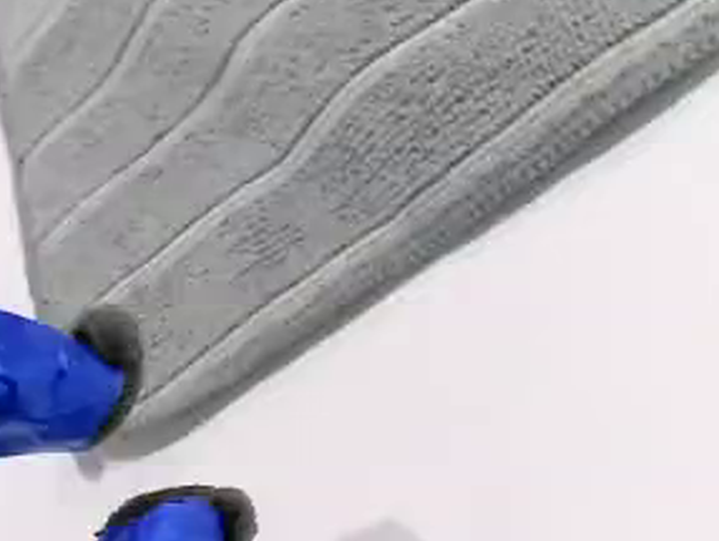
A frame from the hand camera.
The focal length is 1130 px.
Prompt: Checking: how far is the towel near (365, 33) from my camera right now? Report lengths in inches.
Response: Looks like 8in.

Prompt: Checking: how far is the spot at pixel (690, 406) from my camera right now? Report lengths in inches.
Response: Looks like 6in.

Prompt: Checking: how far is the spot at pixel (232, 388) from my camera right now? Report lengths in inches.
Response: Looks like 8in.

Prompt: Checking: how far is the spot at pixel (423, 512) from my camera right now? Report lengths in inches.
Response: Looks like 7in.

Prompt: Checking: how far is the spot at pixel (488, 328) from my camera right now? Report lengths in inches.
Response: Looks like 7in.

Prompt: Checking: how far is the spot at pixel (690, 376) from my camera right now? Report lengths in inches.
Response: Looks like 6in.

